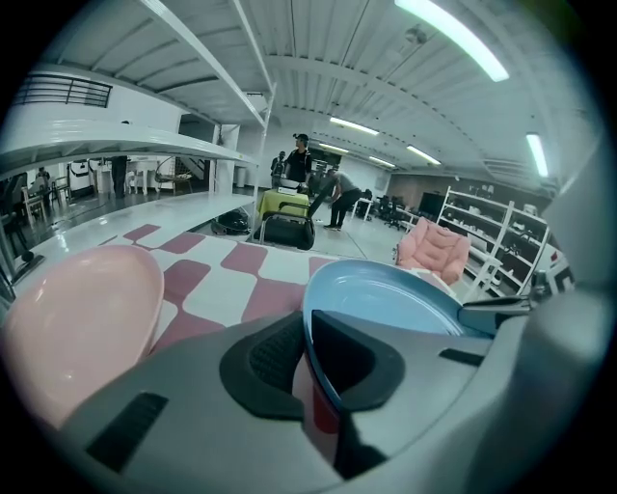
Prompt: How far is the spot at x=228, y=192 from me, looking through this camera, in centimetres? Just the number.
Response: 171.4

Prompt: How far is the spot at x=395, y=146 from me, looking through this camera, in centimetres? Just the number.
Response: 386.1

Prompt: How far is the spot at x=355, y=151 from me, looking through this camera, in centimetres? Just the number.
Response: 482.3

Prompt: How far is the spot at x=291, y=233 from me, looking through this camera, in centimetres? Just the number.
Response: 121.6

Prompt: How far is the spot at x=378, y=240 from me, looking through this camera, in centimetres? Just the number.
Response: 315.9

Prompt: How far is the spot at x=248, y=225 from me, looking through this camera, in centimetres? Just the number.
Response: 168.3

